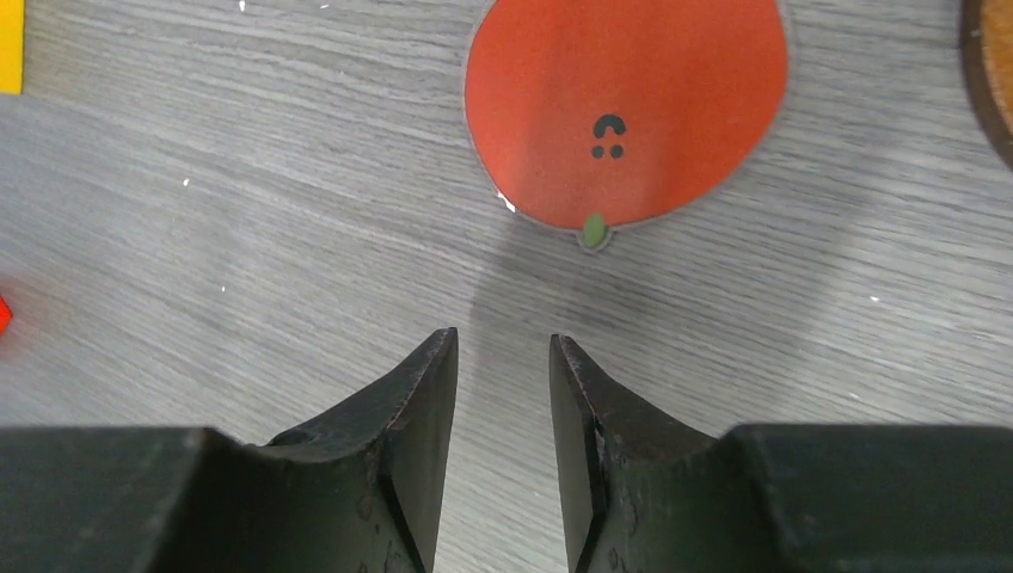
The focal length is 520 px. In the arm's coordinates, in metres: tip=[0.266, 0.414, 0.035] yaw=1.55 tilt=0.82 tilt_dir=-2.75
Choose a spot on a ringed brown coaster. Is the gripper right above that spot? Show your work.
Ringed brown coaster: pixel (986, 26)
Going straight down, the gripper lands at: (521, 333)
Error right in the image ≈ 0.104 m
Error up in the image ≈ 0.076 m
Image right, in the arm's axes = (cos(yaw), sin(yaw)) = (cos(1.55), sin(1.55)) = (0.021, 1.000)
Image up, in the arm's axes = (-sin(yaw), cos(yaw)) = (-1.000, 0.021)
Move = error right × image right + error up × image up = 0.104 × (0.021, 1.000) + 0.076 × (-1.000, 0.021) = (-0.074, 0.106) m
Target = tip + move = (0.266, 0.414) + (-0.074, 0.106) = (0.192, 0.520) m
Length of the move = √((-0.074)² + 0.106²) = 0.129 m
Lined up (within 0.02 m)? 0.129 ≥ 0.02, so no
